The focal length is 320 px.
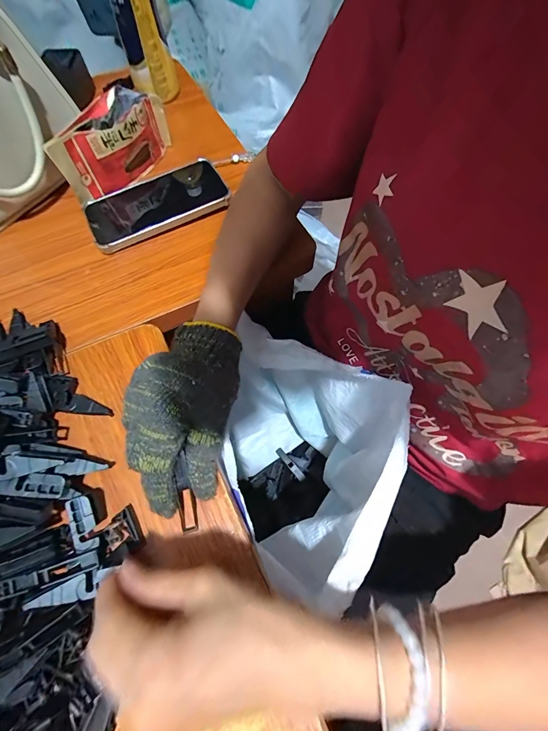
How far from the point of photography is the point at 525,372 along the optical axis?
17.1 cm

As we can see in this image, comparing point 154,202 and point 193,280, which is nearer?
point 193,280

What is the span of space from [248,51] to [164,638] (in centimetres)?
111.3

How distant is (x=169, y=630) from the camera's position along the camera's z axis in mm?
154

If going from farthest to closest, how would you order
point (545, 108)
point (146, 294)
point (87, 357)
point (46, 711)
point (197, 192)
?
point (197, 192) → point (146, 294) → point (87, 357) → point (46, 711) → point (545, 108)

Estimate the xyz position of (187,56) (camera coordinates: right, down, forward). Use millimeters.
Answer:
(-338, -1205, 1266)

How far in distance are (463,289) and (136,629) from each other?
0.804 ft

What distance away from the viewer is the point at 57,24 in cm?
106.6

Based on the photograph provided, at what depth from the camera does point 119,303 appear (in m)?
0.351

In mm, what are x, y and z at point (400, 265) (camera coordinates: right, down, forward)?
(83, -66, 212)

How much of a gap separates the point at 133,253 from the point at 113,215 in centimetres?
10.7

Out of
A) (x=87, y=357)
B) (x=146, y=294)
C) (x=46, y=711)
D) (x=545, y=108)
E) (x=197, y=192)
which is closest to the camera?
(x=545, y=108)

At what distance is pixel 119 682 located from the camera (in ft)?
0.476

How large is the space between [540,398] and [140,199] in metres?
0.484

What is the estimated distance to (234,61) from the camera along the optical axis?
84.4cm

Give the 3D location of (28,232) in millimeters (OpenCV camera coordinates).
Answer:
(-292, -158, 386)

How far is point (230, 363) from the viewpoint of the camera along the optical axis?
0.267 meters

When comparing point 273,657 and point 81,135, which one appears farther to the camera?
point 81,135

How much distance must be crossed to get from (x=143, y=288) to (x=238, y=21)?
89.3 cm

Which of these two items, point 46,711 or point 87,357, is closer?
point 46,711

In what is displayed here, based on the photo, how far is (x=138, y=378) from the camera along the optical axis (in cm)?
26.9

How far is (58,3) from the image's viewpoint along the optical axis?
3.482 feet

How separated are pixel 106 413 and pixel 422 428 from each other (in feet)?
0.968
